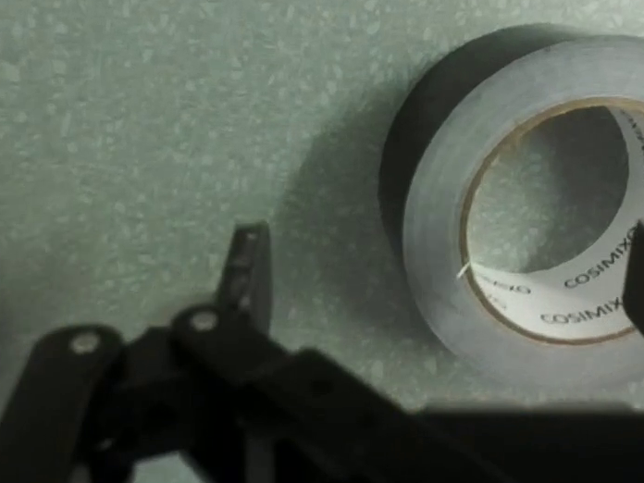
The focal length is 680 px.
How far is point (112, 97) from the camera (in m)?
0.241
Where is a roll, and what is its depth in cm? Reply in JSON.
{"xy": [536, 324], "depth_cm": 22.5}
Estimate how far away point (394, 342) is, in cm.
27.3
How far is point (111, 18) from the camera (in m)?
0.235
